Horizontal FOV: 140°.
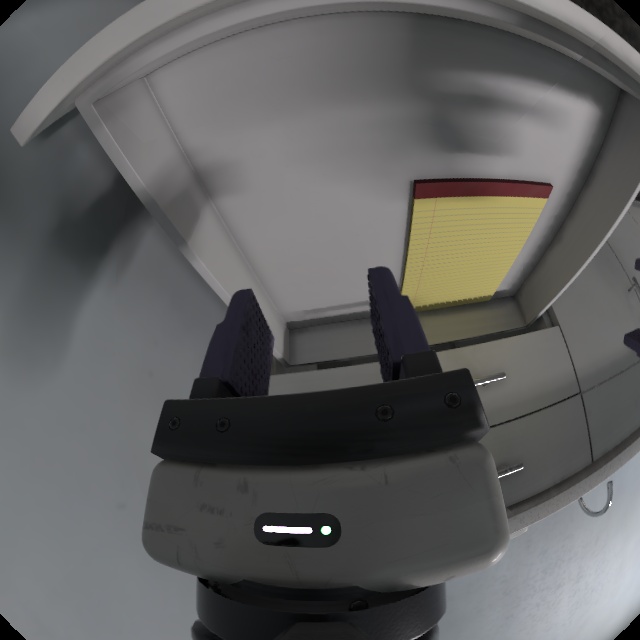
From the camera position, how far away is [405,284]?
16.09 inches

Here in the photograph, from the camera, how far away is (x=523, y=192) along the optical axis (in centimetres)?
23.3

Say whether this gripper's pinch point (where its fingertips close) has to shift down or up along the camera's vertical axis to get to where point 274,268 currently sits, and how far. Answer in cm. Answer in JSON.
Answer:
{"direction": "up", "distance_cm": 6.7}

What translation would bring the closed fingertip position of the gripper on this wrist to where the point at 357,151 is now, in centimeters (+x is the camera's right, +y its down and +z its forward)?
(3.8, -15.5, 8.3)

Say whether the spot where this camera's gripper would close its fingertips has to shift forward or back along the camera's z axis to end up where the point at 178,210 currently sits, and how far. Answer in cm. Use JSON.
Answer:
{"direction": "forward", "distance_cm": 5.7}

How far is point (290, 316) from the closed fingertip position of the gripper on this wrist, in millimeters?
362

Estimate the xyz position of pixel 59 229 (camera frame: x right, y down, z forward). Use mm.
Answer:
(-242, -84, 146)

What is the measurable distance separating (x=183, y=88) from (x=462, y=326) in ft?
1.844

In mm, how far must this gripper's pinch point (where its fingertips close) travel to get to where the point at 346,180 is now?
181

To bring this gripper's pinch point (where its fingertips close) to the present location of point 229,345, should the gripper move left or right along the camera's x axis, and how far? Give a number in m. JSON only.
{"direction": "left", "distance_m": 0.033}

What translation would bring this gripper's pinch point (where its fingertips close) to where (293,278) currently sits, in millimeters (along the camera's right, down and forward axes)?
(-38, -56, 257)

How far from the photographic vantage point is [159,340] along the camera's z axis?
295mm

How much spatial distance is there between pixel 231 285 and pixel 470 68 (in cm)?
33.6

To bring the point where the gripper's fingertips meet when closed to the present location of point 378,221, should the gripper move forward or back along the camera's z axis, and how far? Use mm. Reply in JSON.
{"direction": "forward", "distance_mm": 167}

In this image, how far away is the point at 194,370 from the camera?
1.198 ft

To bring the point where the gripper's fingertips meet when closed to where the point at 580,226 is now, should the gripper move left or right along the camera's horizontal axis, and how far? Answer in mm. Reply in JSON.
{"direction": "right", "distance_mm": 401}

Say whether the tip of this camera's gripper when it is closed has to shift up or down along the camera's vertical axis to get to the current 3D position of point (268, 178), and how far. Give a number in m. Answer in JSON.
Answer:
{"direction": "up", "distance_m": 0.136}

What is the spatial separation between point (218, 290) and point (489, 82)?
350 mm

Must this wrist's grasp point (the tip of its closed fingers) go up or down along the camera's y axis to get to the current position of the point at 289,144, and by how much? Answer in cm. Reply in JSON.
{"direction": "up", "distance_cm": 15.5}

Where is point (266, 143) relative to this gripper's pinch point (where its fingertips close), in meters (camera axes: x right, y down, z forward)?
(-0.047, -0.156, 0.068)
